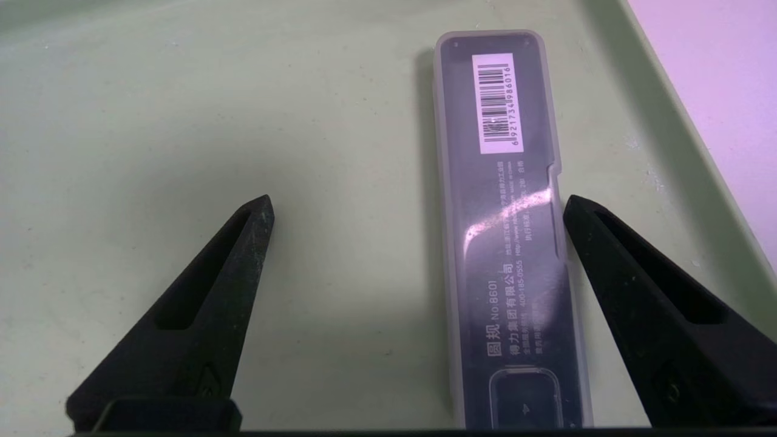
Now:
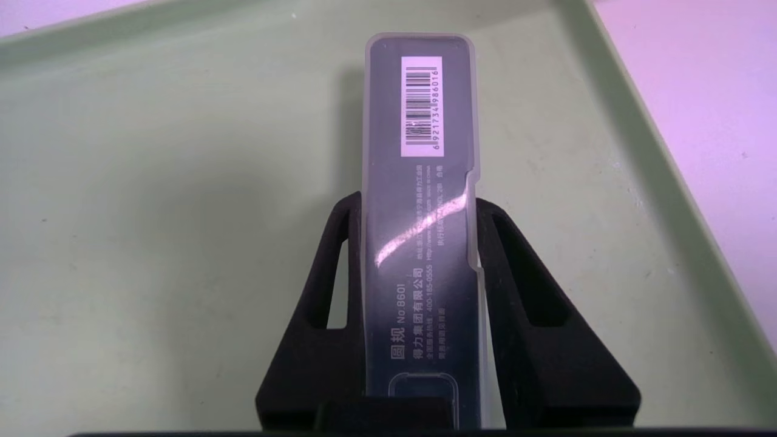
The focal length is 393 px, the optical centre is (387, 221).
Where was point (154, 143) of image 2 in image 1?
[121, 124]
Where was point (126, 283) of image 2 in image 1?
[89, 278]
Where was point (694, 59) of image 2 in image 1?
[721, 27]
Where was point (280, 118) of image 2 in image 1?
[260, 95]
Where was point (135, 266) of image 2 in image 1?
[99, 259]
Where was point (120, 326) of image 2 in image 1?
[81, 326]
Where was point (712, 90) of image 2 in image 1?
[743, 61]
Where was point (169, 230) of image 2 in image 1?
[137, 220]
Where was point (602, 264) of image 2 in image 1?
hidden
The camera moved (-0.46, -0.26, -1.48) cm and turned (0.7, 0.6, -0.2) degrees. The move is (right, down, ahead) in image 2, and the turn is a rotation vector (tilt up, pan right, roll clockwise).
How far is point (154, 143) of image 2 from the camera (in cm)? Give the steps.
In image 1: (121, 124)
Lens distortion: small
With the camera's turn undone = (121, 124) rotated by (-0.7, -0.6, 0.2) degrees = (116, 127)
Disparity in x = 116 - 154 = -38 px
Pixels from centre = 116 - 387 = -271 px
Depth = (focal length × move right - pixels from centre × move ahead) / disparity = (393 × (-0.46) - (-271) × (-1.48)) / (-38) = (-180.78 - 401.08) / (-38) = -581.86 / (-38) = 15.3 cm
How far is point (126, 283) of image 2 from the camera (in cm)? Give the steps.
In image 1: (89, 278)
Lens distortion: small
With the camera's turn undone = (89, 278) rotated by (-0.7, -0.6, 0.2) degrees = (82, 282)
Disparity in x = 82 - 126 = -44 px
Pixels from centre = 82 - 387 = -305 px
Depth = (focal length × move right - pixels from centre × move ahead) / disparity = (393 × (-0.46) - (-305) × (-1.48)) / (-44) = (-180.78 - 451.4) / (-44) = -632.18 / (-44) = 14.4 cm
